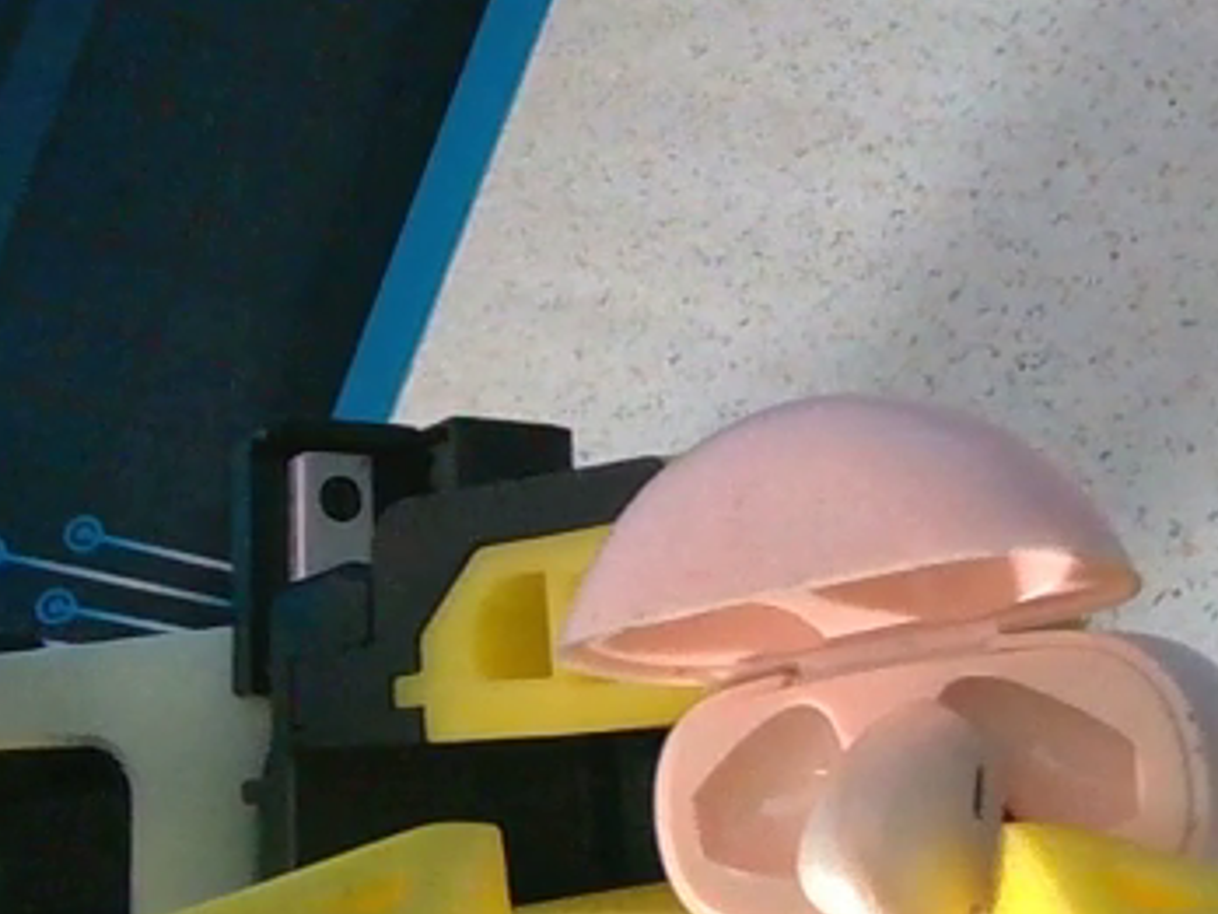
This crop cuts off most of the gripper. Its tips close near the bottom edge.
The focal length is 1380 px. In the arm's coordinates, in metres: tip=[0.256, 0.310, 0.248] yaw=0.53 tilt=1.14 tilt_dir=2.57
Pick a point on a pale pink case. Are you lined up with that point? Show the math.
Pale pink case: pixel (873, 569)
Where the gripper would land if lowered straight down: (792, 897)
Error right in the image ≈ 0.014 m
Error up in the image ≈ 0.020 m
Image right, in the arm's axes = (cos(yaw), sin(yaw)) = (cos(0.53), sin(0.53)) = (0.863, 0.506)
Image up, in the arm's axes = (-sin(yaw), cos(yaw)) = (-0.506, 0.863)
Move = error right * image right + error up * image up = 0.014 * (0.863, 0.506) + 0.020 * (-0.506, 0.863) = (0.002, 0.024) m
Target = tip + move = (0.256, 0.310) + (0.002, 0.024) = (0.258, 0.334) m
Distance to move = sqrt(0.002^2 + 0.024^2) = 0.024 m
Lined up (within 0.02 m)? 0.024 >= 0.02, so no
